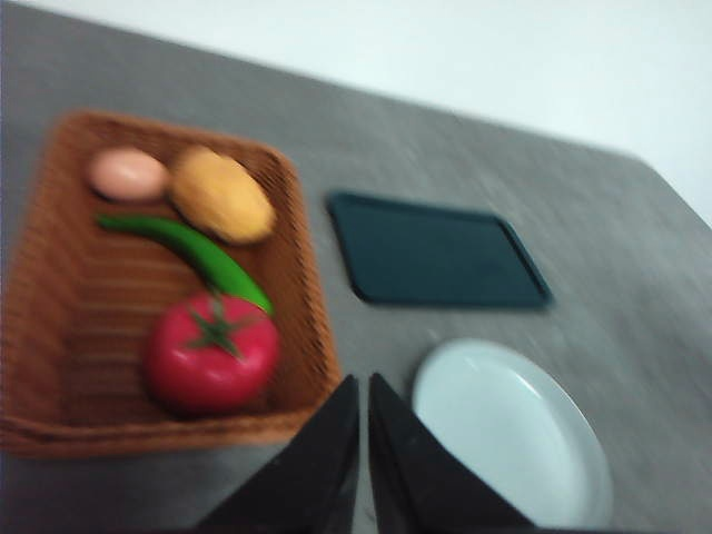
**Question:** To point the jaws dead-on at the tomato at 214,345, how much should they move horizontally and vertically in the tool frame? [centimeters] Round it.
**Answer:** 9 cm left / 8 cm down

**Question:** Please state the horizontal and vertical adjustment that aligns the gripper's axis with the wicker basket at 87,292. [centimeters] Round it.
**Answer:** 20 cm left / 7 cm down

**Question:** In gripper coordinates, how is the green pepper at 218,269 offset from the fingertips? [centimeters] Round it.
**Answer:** 11 cm left / 7 cm down / 26 cm forward

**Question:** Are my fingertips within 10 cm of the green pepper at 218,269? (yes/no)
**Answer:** no

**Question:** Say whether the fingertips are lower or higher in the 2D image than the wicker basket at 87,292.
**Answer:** lower

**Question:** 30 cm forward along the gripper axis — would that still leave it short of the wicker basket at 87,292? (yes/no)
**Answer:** no

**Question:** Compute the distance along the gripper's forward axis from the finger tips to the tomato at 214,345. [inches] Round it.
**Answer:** 6 in

